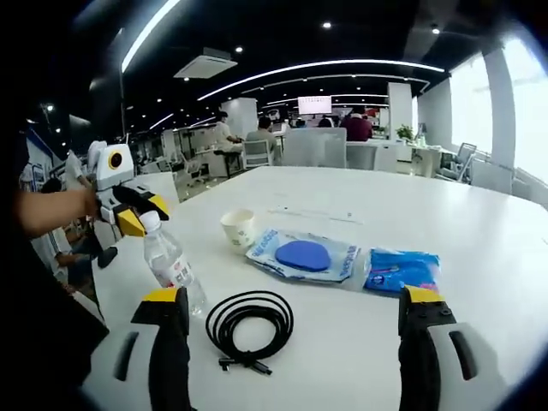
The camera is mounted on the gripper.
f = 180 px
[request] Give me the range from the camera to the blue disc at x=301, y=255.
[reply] 35.1 cm
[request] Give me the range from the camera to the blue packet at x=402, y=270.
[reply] 25.0 cm
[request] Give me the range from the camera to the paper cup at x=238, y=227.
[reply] 35.4 cm
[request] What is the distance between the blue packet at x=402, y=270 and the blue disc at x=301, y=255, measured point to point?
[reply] 19.6 cm
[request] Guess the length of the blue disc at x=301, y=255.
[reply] 11.3 cm
